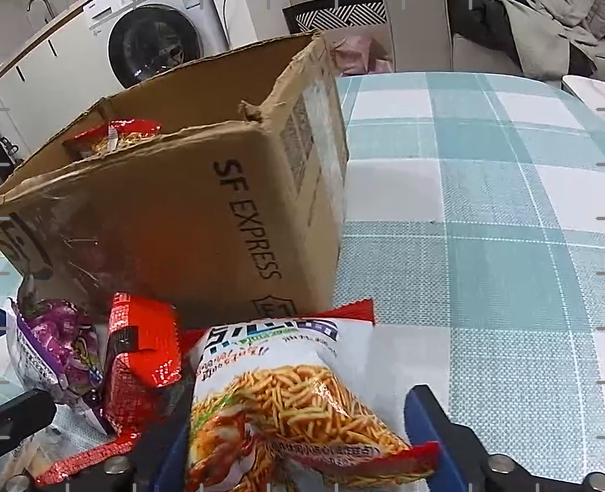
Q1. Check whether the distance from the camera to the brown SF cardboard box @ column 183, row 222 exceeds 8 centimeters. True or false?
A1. True.

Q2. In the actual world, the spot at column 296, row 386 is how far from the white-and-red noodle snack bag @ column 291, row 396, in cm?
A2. 0.4

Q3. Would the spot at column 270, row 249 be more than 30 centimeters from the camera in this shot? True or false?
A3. False.

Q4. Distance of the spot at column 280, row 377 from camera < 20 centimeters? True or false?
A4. True.

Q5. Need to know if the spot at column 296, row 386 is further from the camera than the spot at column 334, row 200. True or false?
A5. False.

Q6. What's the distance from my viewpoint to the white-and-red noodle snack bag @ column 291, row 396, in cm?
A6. 10.7

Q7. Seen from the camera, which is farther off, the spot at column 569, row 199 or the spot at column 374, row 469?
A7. spot at column 569, row 199

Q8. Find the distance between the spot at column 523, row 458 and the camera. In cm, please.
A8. 11.1

